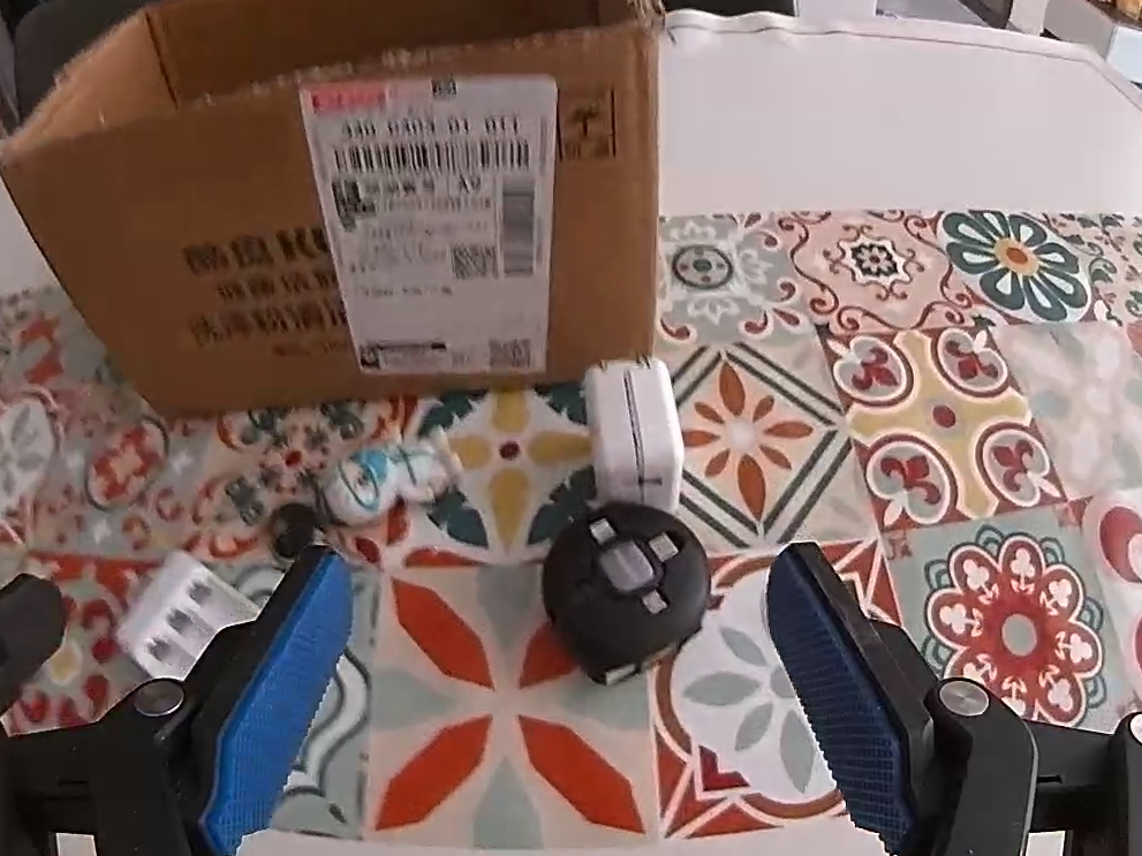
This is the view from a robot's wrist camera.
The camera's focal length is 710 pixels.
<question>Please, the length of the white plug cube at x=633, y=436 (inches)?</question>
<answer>1.9 in.</answer>
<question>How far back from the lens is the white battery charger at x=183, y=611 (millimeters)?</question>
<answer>228 mm.</answer>
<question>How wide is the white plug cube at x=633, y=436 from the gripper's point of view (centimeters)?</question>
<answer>2.9 cm.</answer>
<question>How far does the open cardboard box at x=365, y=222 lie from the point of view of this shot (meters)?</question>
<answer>0.223 m.</answer>
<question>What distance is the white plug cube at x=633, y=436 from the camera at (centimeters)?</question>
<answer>22.5 cm.</answer>
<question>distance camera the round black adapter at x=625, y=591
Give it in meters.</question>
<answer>0.208 m.</answer>
